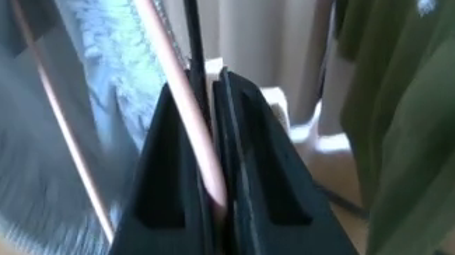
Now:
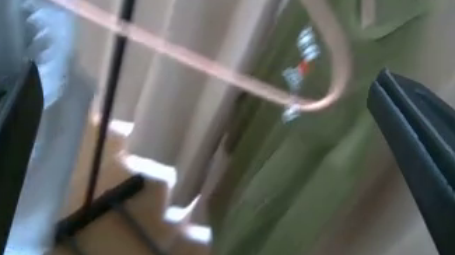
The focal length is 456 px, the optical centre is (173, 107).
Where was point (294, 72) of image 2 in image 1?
out of view
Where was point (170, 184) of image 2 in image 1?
[283, 105]
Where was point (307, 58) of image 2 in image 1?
out of view
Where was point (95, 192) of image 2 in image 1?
hidden
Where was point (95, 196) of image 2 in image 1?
hidden
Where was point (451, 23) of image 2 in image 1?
out of view
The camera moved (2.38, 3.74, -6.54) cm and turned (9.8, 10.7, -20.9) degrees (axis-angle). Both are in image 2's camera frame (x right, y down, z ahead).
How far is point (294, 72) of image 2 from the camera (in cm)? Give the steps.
In image 1: out of view, so can't triangulate
Depth by eye ≈ 55.2 cm
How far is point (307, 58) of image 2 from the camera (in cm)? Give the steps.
In image 1: out of view, so can't triangulate
Depth by eye ≈ 51.7 cm
